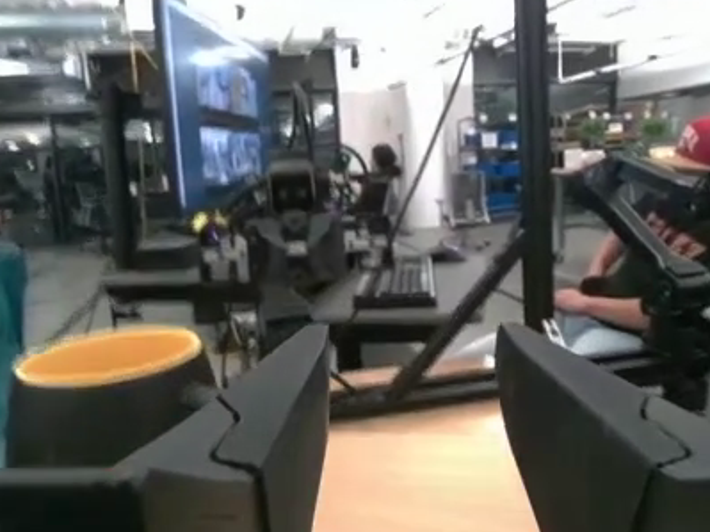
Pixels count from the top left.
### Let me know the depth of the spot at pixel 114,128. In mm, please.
1171 mm

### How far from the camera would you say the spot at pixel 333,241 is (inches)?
21.0 in

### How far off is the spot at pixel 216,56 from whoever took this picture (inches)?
46.4 in

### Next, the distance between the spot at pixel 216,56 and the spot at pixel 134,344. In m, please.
0.998 m

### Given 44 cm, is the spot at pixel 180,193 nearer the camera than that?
no

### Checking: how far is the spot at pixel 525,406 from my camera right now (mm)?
90 mm

